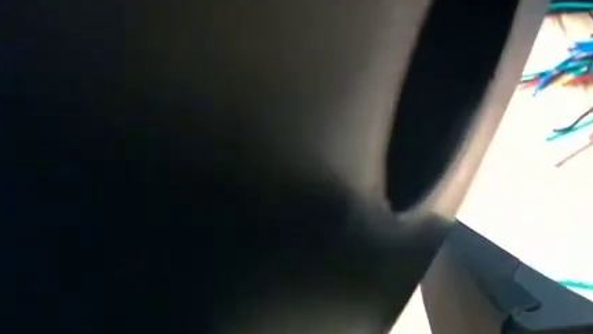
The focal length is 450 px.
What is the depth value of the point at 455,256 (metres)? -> 0.074 m
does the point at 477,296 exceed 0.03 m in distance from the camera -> yes
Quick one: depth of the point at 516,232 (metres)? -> 0.216 m
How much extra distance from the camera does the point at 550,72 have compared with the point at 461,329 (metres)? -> 0.197 m
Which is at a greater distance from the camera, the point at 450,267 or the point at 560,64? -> the point at 560,64
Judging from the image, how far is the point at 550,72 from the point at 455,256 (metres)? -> 0.252 m
